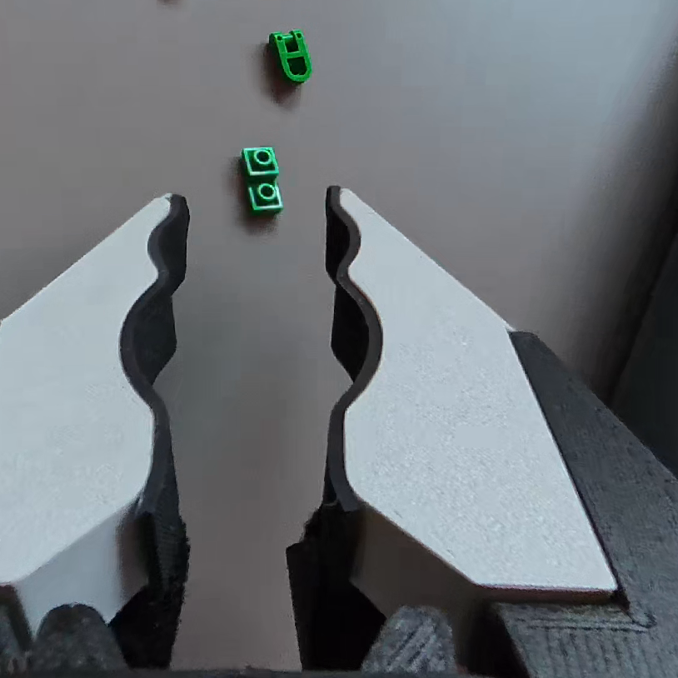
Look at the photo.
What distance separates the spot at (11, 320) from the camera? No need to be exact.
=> 9 cm
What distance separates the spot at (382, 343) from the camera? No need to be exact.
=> 9 cm
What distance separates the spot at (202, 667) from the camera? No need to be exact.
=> 16 cm
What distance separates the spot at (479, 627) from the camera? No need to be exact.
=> 7 cm
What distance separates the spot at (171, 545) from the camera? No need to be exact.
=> 15 cm
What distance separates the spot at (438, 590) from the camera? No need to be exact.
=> 7 cm
